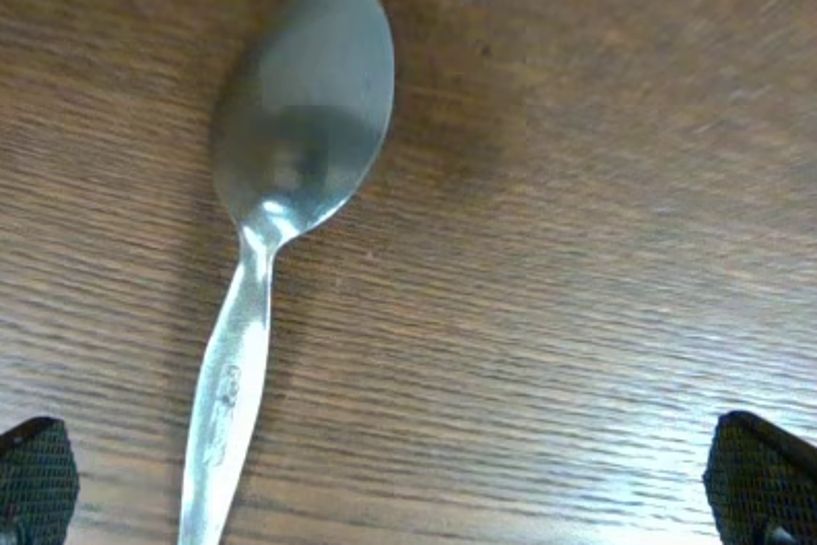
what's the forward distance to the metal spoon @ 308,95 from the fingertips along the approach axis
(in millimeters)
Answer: 39 mm.
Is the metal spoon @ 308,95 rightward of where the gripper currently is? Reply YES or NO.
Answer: NO.
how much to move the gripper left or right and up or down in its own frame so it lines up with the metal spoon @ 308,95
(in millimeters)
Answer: 14 mm to the left / 41 mm up.
